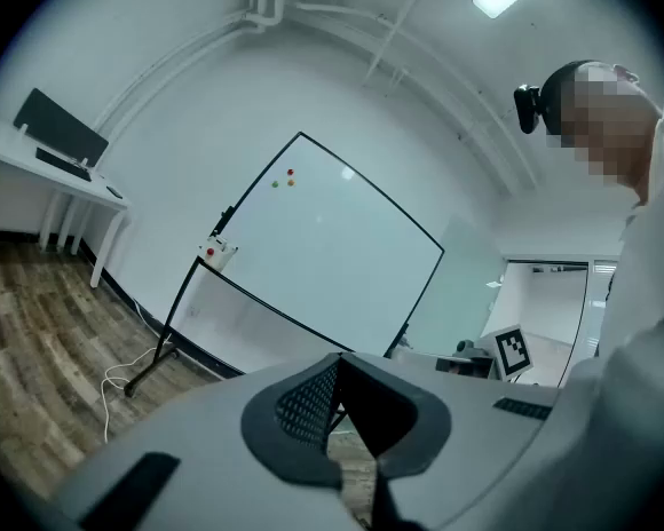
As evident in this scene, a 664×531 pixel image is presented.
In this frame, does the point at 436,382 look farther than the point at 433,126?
No

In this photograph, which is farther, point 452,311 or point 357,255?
point 452,311

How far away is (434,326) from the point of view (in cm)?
138.3

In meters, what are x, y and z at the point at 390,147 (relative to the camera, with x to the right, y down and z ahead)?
(0.546, -1.117, 1.403)

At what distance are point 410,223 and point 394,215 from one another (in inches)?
4.93

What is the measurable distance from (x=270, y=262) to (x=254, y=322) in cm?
59.3

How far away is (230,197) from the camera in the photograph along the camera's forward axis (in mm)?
1104

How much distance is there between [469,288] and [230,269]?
207.9 cm

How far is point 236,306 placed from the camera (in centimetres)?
113.8

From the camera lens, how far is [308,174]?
2.871ft

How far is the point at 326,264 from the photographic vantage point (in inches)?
35.57

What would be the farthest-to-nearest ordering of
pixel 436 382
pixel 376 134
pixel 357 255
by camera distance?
pixel 376 134, pixel 357 255, pixel 436 382

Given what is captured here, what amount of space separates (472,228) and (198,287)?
261.2 cm

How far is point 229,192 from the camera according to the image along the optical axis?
110.2cm

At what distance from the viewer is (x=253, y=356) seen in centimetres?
115.0

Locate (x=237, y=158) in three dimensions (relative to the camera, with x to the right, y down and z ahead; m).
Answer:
(-0.717, -0.820, 1.113)

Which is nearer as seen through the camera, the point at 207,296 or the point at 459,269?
the point at 207,296

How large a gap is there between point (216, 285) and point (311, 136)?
137.9cm

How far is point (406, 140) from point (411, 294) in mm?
1536

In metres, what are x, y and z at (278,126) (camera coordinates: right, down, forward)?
(-0.439, -1.149, 1.182)

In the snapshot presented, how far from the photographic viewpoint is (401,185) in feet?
4.589

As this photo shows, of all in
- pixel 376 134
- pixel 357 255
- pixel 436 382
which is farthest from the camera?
pixel 376 134

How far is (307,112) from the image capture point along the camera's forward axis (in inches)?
48.74
